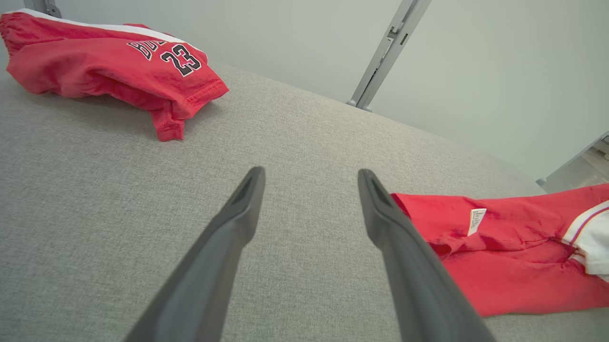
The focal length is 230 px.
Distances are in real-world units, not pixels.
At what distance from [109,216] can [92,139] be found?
92mm

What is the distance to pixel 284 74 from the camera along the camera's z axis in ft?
2.608

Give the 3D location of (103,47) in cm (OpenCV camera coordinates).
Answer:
(-17.9, -10.4, 19.9)

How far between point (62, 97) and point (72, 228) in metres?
0.173

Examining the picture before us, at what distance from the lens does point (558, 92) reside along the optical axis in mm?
799

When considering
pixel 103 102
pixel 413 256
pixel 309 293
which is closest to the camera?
pixel 413 256

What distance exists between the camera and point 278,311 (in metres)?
0.180

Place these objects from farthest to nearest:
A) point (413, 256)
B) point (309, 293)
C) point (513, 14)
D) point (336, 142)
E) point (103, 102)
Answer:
point (513, 14) → point (336, 142) → point (103, 102) → point (309, 293) → point (413, 256)

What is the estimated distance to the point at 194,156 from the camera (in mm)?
244

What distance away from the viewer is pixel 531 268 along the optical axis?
282mm

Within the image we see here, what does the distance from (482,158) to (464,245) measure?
0.357 meters

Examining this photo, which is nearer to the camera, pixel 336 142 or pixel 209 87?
pixel 209 87

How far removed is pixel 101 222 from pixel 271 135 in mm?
196

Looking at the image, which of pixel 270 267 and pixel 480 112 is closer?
pixel 270 267

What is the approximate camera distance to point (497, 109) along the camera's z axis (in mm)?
857

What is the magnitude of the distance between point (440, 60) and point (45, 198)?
944 millimetres

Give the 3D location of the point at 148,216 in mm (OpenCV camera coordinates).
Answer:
(-130, 45, 190)

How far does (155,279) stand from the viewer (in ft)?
0.544

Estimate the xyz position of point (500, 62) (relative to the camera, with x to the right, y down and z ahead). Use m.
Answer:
(0.653, -0.334, 0.744)

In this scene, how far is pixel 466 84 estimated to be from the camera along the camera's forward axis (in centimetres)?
79.9

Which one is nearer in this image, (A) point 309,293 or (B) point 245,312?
(B) point 245,312

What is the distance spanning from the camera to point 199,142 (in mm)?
259

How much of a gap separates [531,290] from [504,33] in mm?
780
